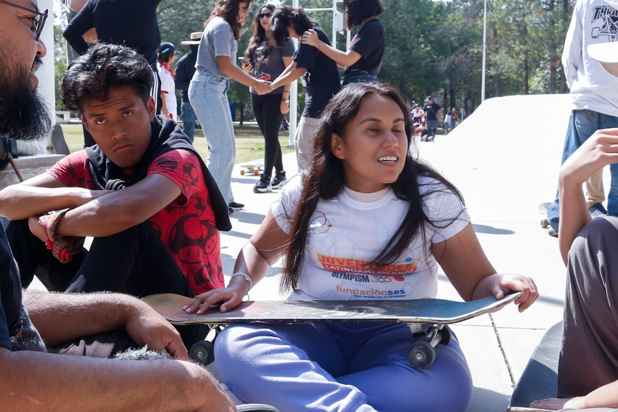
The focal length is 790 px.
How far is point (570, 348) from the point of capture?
2414mm

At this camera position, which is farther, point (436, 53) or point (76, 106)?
point (436, 53)

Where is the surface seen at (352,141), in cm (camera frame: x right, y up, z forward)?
(17, 26, 315)

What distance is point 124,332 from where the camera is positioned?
7.36ft

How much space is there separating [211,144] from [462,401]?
4.52 metres

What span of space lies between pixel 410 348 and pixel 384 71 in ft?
221

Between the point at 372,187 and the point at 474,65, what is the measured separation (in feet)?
218

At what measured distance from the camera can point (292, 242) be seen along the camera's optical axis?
3169mm

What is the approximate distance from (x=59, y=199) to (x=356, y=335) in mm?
1361

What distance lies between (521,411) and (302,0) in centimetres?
7196

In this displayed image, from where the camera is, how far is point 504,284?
2.86m

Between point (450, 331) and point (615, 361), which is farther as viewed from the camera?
point (450, 331)

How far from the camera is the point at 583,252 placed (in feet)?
7.78

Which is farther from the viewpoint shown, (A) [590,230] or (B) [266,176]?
(B) [266,176]

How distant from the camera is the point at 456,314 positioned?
105 inches

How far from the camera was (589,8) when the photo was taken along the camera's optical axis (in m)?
6.18

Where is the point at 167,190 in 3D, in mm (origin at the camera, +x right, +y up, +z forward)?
(-583, 66, 3236)

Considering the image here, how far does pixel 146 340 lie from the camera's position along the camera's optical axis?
2.13 meters

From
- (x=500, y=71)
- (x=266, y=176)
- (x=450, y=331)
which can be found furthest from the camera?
(x=500, y=71)

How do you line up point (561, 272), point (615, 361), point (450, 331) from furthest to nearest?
point (561, 272)
point (450, 331)
point (615, 361)

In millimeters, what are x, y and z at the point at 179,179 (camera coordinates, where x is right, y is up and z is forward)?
(-551, 112, 3333)

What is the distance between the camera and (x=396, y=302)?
2.99 m

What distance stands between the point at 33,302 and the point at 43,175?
160 cm
